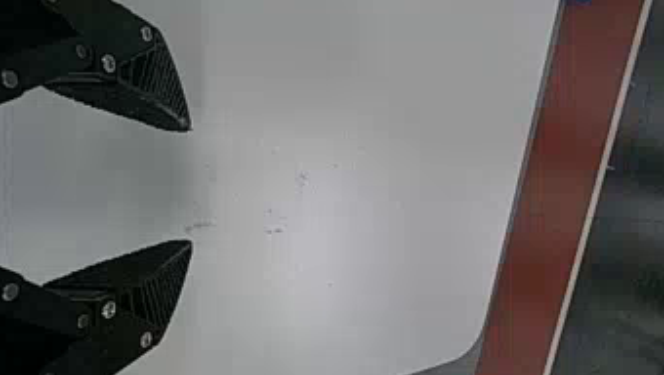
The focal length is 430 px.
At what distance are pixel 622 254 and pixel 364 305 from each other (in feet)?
11.186

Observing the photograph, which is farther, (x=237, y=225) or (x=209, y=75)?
(x=237, y=225)

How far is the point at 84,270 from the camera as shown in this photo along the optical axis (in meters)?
0.150

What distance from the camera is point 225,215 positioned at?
0.244 metres

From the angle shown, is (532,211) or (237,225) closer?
(237,225)

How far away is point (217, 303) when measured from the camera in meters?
0.254

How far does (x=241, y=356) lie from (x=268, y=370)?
27mm

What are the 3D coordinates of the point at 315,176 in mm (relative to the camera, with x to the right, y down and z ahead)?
(-11, -7, 275)

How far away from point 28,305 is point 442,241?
1.020ft

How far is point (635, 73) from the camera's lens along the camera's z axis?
2.515 metres

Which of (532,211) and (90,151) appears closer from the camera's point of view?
(90,151)

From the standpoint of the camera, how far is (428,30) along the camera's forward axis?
30.4 centimetres

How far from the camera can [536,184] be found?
206.8cm

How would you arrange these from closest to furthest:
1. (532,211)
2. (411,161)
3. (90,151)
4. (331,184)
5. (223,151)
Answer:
(90,151), (223,151), (331,184), (411,161), (532,211)

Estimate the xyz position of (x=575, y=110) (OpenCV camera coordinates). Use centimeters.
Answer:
(125.1, -39.7, 214.0)

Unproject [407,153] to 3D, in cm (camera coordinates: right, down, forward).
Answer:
(5.7, -2.6, 31.9)

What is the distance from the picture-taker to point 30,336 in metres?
0.121

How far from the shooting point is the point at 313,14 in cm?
24.8

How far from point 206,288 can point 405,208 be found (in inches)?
6.33

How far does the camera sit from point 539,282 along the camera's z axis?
2.313 m

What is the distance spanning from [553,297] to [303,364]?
257.9 cm

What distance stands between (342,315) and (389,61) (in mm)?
187

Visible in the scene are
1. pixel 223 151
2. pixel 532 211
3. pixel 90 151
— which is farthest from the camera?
pixel 532 211
